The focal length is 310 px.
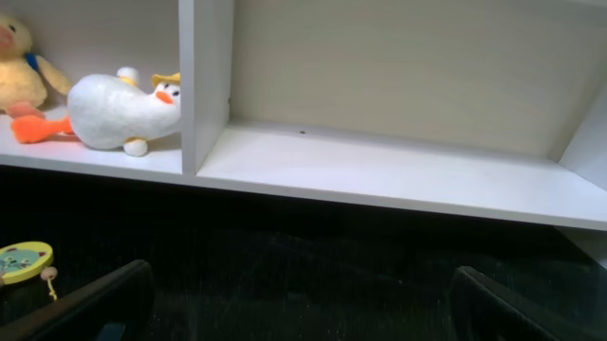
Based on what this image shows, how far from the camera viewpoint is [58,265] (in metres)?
0.29

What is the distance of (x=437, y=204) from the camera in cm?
32.0

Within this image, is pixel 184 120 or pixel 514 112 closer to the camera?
pixel 184 120

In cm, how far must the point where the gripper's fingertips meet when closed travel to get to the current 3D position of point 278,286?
22.2

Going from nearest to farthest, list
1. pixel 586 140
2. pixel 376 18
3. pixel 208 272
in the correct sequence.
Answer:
pixel 208 272
pixel 376 18
pixel 586 140

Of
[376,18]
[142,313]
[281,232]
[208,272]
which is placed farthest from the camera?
[376,18]

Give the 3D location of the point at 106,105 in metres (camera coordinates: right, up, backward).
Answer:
(-0.185, 0.065, -0.293)

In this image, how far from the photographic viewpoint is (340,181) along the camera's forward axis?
0.32 m

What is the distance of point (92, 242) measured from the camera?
1.072 ft

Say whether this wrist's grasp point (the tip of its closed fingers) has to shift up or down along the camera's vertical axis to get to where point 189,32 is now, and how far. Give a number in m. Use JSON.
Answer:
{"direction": "up", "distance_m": 0.143}

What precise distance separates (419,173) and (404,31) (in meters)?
0.20

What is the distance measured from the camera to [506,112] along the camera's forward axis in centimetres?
47.3

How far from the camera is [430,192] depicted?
334 millimetres

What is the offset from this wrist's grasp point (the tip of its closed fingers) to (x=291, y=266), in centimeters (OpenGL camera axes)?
(-1.1, -6.9, -23.1)

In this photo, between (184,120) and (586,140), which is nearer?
(184,120)

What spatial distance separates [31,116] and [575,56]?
686mm

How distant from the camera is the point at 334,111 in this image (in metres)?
0.47

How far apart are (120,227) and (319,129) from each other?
289mm

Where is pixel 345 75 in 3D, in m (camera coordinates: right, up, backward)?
(0.063, 0.141, -0.443)

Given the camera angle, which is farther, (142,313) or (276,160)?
(276,160)

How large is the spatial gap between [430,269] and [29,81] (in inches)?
20.38

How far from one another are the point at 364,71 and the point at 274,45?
0.13m

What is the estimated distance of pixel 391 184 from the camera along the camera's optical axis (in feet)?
1.11

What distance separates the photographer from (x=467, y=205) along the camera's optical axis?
324mm

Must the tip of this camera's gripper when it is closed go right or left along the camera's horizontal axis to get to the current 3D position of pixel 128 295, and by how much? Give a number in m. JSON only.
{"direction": "left", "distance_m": 0.046}

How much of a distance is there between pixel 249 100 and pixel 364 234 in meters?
0.25

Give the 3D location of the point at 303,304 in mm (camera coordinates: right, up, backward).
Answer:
(1, -123, -290)
